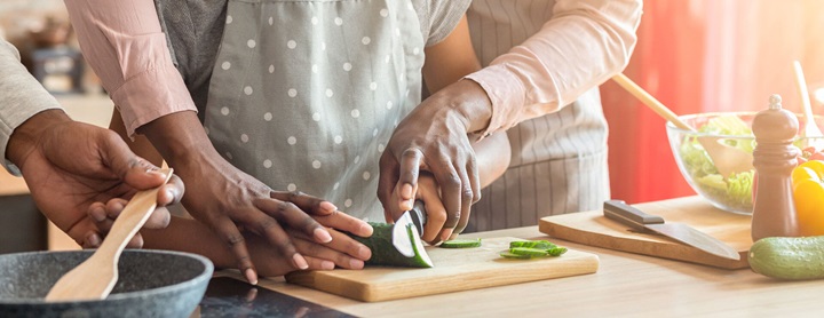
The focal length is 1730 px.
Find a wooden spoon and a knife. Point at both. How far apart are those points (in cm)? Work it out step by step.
Wooden spoon: pixel (708, 143), depth ≈ 267.8 cm
Knife: pixel (667, 229), depth ≈ 243.9 cm
Offset across the image ≈ 15.8 cm
Depth offset = 267.8 - 243.9 = 23.9 cm
Distance = √(offset across the image² + depth offset²) = √(15.8² + 23.9²) = 28.7 cm
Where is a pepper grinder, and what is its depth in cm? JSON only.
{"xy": [774, 172], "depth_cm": 235.4}
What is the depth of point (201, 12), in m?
2.485
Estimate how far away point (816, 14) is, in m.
3.511
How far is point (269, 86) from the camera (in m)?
2.514
